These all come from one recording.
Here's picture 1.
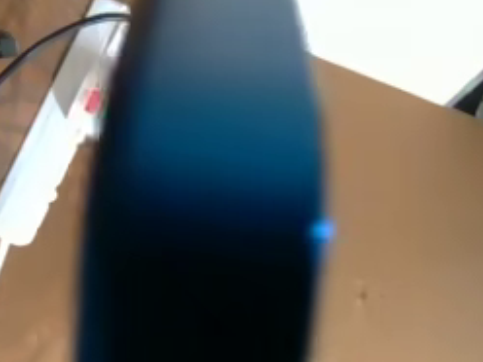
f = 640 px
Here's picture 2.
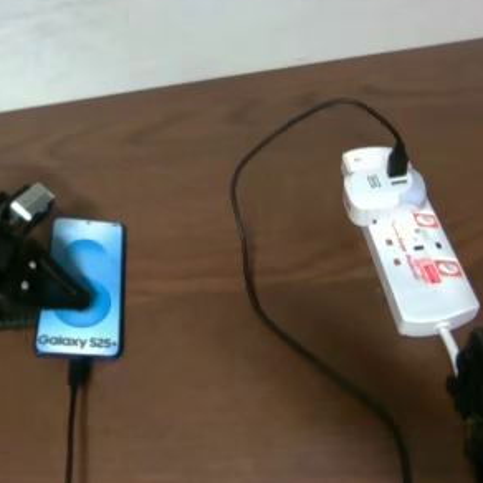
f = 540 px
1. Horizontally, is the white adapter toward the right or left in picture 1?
left
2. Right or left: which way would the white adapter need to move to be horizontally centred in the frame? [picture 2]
left
